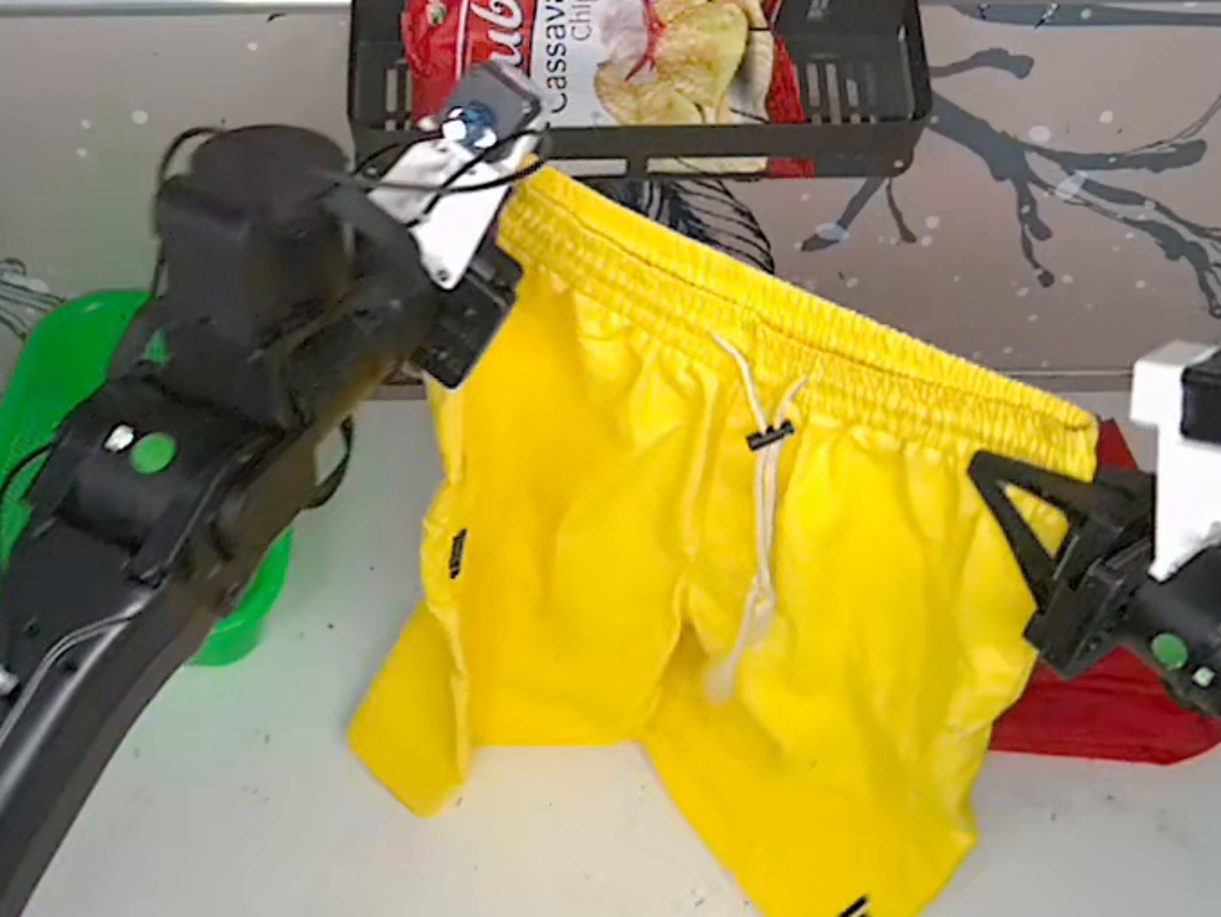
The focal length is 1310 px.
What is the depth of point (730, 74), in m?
0.891
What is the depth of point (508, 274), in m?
0.586
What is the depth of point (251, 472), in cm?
47.2
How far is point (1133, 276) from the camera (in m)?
1.189
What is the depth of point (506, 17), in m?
0.888
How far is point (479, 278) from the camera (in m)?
0.578
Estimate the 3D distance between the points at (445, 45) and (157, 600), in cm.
56.7
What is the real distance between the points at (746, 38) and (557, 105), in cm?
13.6
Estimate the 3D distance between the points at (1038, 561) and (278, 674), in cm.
60.7
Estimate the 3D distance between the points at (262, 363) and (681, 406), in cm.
29.2
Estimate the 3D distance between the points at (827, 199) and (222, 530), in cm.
81.8
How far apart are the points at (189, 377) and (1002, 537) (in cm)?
37.7
